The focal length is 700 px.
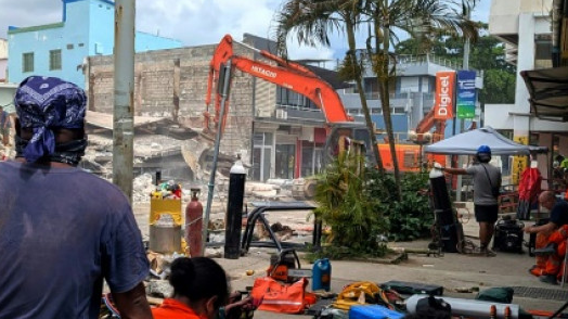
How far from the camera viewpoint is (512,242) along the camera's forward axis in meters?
12.4

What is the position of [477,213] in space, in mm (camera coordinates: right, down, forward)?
(3102, 854, 11831)

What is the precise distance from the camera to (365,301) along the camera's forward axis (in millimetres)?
6590

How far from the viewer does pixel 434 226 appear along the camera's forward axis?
12.3 metres

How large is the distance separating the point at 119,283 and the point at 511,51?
118 ft

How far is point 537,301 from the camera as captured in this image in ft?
26.1

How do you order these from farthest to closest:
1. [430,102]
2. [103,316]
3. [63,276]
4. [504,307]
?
[430,102], [504,307], [103,316], [63,276]

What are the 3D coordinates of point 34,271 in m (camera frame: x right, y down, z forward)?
(-0.70, 0.31, 1.92)

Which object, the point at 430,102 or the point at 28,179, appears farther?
the point at 430,102

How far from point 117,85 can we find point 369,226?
610 centimetres

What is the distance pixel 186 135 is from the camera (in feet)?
108

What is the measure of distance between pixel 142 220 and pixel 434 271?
9.61m

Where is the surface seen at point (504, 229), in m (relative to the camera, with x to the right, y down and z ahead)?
(3.71, 1.17, 12.46)

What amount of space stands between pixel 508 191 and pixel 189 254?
15.7m

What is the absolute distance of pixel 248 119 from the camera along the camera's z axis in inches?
1367

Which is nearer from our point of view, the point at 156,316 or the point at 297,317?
the point at 156,316

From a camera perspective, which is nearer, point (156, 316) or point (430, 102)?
point (156, 316)

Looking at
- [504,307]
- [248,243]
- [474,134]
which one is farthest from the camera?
[474,134]

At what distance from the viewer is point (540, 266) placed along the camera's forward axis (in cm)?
979

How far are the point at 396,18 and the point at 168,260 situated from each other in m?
7.54

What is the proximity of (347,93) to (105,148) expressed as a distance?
25.5m

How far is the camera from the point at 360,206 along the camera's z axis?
1034 centimetres

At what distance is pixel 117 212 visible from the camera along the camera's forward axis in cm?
204
